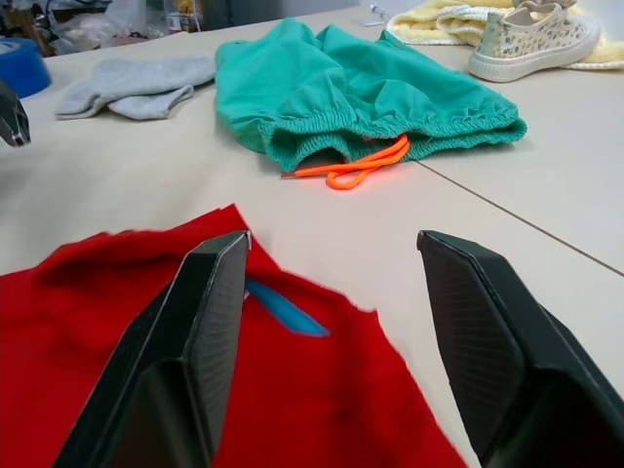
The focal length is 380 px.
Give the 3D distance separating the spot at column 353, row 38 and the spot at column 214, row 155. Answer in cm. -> About 20.3 centimeters.
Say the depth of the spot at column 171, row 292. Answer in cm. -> About 6.8 centimeters.
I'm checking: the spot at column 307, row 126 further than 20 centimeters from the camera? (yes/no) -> Yes.
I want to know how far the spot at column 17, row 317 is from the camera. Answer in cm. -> About 17.8 centimeters.
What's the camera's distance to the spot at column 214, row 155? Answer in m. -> About 0.349 meters.
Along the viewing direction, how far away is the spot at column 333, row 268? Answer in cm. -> About 21.5 centimeters.
